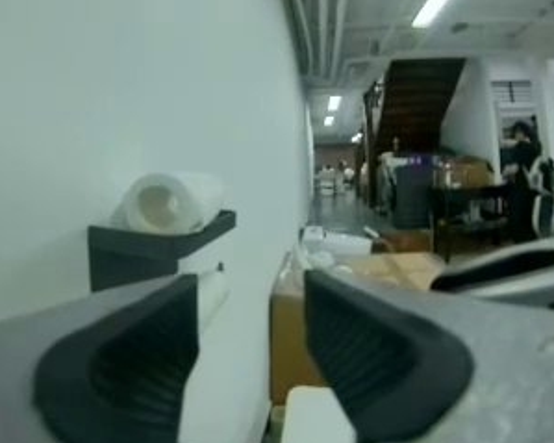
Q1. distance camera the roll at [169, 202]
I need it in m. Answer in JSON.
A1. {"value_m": 0.22}

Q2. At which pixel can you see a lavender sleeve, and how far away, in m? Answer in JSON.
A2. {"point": null, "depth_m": null}

